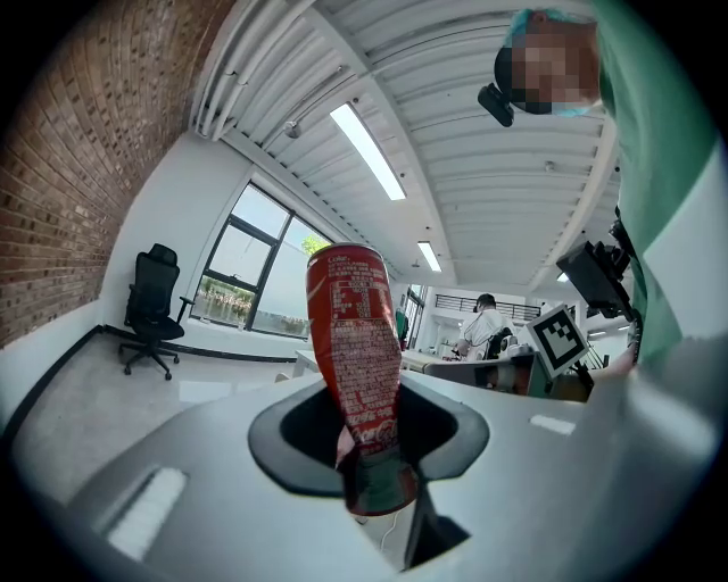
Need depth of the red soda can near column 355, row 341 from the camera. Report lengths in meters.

~0.079 meters

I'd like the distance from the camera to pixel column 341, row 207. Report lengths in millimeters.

~2938 millimeters

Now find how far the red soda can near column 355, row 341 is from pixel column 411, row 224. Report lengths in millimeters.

~3148 millimeters

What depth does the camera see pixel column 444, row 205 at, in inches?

~85.3 inches

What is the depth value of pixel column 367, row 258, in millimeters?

~96 millimeters

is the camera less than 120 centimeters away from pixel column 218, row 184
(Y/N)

N

